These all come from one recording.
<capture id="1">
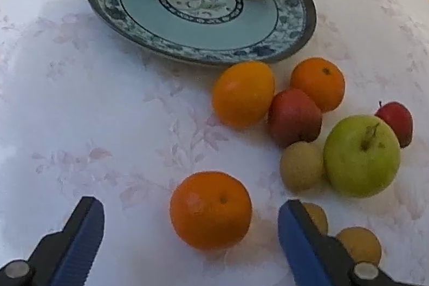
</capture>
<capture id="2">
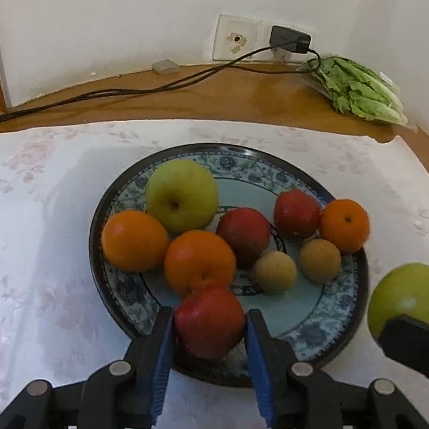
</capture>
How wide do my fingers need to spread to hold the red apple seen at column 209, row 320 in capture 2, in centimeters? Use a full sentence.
From the image, the width of the red apple seen at column 209, row 320 in capture 2 is estimated at 2.8 cm.
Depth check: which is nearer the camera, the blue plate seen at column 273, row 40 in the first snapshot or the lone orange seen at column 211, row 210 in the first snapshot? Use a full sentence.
The blue plate seen at column 273, row 40 in the first snapshot and the lone orange seen at column 211, row 210 in the first snapshot differ in depth, and the closer of them is the lone orange.
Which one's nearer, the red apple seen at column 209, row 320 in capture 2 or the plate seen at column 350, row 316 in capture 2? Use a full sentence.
The nearer to the camera, of the red apple seen at column 209, row 320 in capture 2 and the plate seen at column 350, row 316 in capture 2, is the red apple.
